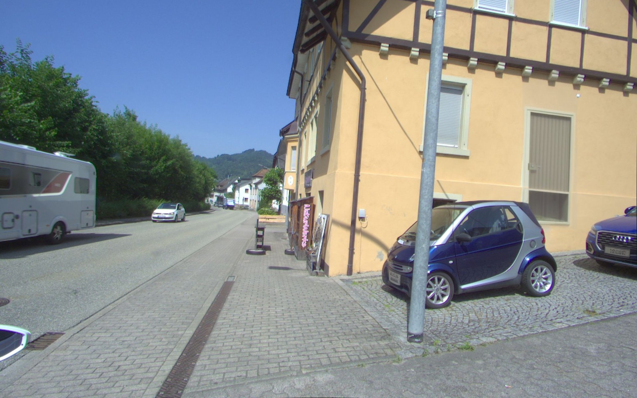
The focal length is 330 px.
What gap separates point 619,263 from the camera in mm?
6161

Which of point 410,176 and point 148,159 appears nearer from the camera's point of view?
point 410,176

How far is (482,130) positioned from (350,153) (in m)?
3.38

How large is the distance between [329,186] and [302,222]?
2235 mm

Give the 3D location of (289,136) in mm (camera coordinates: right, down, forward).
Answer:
(-1697, -3839, 19005)

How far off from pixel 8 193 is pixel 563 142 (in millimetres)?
14160

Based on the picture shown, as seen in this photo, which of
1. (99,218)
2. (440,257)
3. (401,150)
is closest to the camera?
(440,257)

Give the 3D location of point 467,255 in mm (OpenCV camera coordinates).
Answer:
(2266, 741, 4949)

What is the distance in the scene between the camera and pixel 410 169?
7.72 m

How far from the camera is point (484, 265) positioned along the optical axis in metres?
4.99

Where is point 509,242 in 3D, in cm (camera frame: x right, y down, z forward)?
(299, 57, 510)

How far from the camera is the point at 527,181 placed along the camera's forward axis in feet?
26.9

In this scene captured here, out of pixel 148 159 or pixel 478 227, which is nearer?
pixel 478 227

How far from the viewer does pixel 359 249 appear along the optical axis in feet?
24.7

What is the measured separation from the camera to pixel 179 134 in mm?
41014

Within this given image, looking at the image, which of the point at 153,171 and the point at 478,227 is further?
the point at 153,171

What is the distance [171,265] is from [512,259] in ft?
25.4

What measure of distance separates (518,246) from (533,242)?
0.28 m

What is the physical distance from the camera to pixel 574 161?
27.8ft

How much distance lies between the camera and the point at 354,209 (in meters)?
7.37

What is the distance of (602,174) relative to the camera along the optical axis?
8592 mm

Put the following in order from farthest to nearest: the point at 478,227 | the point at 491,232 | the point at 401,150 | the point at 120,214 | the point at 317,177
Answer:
the point at 120,214, the point at 317,177, the point at 401,150, the point at 478,227, the point at 491,232

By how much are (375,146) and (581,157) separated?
557 centimetres
